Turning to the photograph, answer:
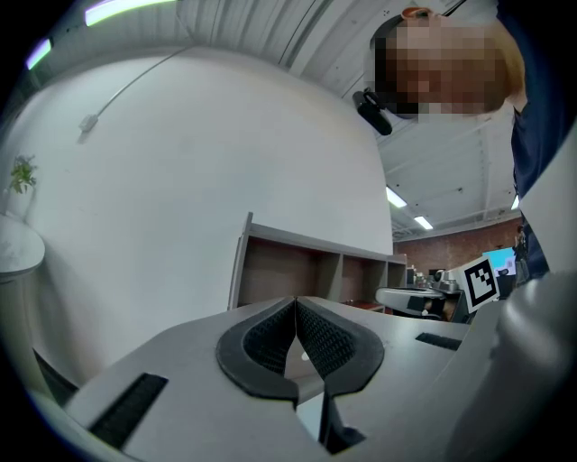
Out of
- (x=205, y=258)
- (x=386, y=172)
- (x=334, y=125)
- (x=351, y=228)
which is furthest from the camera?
(x=386, y=172)

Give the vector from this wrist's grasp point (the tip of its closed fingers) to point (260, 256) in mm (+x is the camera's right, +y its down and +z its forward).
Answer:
(-111, 35, 339)

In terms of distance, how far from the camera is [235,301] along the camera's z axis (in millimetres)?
278

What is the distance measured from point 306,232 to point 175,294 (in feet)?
1.664

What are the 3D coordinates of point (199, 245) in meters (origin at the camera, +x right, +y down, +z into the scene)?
(-0.283, 0.047, 0.378)

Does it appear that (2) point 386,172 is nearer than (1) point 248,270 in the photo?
No

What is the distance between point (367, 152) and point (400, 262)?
0.861m

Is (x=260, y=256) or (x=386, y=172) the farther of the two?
(x=386, y=172)

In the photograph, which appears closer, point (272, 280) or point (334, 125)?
point (272, 280)

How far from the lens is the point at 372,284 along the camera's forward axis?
582 mm

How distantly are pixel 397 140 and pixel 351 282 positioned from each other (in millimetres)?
2039

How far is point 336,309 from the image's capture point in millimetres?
85

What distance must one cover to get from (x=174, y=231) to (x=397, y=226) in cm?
548.8

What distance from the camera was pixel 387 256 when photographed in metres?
0.750

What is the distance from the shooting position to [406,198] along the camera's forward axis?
251.8 centimetres

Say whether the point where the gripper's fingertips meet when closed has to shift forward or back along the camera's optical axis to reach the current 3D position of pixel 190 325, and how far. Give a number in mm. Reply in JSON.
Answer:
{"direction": "back", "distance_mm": 52}

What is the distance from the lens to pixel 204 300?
35.2cm

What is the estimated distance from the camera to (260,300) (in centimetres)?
41.9

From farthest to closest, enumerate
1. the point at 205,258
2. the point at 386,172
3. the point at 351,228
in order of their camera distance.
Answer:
the point at 386,172, the point at 351,228, the point at 205,258

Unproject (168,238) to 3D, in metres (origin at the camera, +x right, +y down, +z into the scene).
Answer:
(-0.377, 0.025, 0.337)

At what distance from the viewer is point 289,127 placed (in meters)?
0.622

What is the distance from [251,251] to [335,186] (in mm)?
529

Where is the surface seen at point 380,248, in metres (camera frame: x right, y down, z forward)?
(0.557, 0.112, 0.757)

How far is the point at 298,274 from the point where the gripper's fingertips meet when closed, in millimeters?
402

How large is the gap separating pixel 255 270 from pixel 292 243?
16.9 cm

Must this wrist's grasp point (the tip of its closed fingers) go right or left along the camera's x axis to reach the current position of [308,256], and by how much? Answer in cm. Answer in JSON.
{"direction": "right", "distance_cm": 6.4}

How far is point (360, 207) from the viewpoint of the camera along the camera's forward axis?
0.734 m
